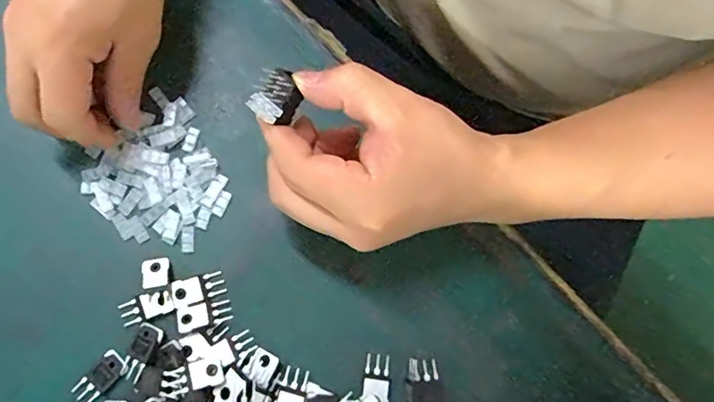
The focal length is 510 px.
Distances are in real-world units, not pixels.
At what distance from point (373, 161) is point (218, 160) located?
11.5cm

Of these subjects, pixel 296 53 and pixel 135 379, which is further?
pixel 296 53

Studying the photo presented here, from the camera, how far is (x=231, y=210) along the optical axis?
1.013 ft

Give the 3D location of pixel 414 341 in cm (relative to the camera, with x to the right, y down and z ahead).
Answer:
(3.3, 8.2, 30.8)

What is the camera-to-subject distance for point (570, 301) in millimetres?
321

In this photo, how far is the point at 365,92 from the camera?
250mm

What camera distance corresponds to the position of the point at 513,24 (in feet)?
1.15

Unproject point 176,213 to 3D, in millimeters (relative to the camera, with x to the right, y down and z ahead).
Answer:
(-108, 8, 301)

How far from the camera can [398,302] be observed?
31.4cm

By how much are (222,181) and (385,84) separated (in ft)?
0.39

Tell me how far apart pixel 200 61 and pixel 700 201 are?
0.30 m

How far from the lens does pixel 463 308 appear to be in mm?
316

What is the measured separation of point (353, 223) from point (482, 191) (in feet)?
0.24

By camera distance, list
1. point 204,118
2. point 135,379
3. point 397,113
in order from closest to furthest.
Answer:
point 397,113, point 135,379, point 204,118

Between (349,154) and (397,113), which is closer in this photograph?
(397,113)

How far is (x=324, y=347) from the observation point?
0.975ft

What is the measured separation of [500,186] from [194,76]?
0.651 ft

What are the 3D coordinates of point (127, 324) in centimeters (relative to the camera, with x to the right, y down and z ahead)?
(-13.2, 7.1, 28.7)

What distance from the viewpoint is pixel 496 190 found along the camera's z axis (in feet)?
0.89

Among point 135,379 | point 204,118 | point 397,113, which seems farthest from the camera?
point 204,118

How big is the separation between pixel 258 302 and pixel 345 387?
6.8 cm

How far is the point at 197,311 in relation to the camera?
0.29 m
